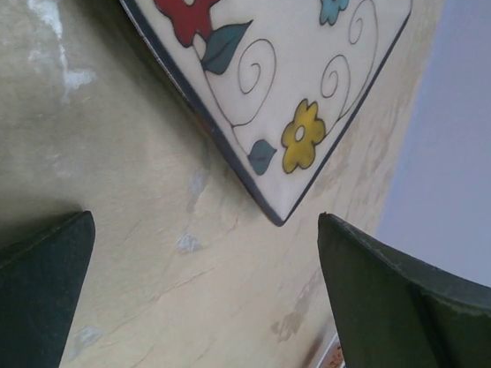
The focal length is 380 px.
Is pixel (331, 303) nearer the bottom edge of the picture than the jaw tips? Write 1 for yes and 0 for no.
1
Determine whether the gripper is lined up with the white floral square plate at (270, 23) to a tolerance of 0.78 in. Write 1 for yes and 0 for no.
0
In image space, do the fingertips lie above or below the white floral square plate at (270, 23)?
below
